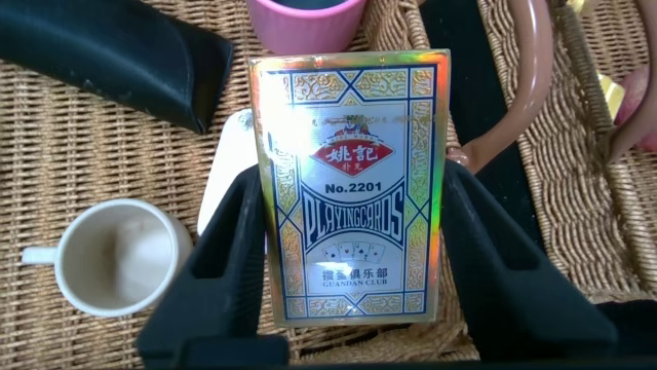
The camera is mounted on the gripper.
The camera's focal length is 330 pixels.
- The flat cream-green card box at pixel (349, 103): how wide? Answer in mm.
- ~59 millimeters
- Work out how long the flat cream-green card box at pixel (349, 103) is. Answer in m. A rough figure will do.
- ~0.09 meters
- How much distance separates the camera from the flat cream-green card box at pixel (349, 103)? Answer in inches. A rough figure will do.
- ~4 inches
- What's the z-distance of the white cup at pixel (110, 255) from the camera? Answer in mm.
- ~187 millimeters
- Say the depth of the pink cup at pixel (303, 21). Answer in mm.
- ~196 millimeters
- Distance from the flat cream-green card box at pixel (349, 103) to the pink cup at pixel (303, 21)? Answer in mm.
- ~119 millimeters
